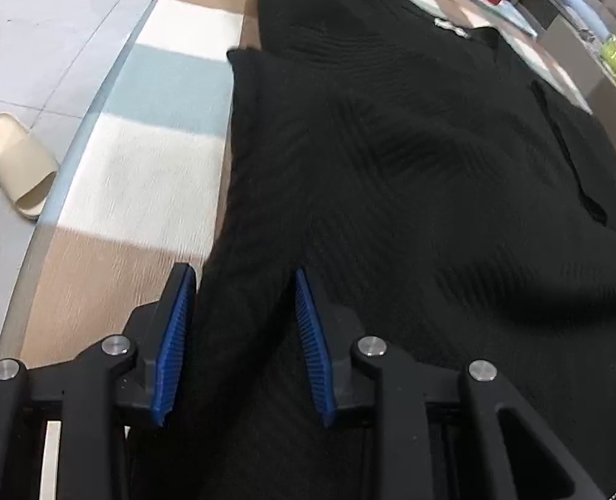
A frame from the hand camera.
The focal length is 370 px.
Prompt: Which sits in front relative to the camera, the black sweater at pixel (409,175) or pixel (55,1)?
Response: The black sweater at pixel (409,175)

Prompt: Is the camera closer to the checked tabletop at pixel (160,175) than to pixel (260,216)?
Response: No

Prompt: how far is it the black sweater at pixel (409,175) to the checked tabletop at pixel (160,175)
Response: Approx. 5.1 inches

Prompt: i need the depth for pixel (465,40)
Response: Approx. 15.6 inches

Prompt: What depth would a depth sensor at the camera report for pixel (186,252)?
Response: Approx. 6.5 inches

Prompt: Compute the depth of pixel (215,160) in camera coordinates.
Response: Approx. 7.6 inches

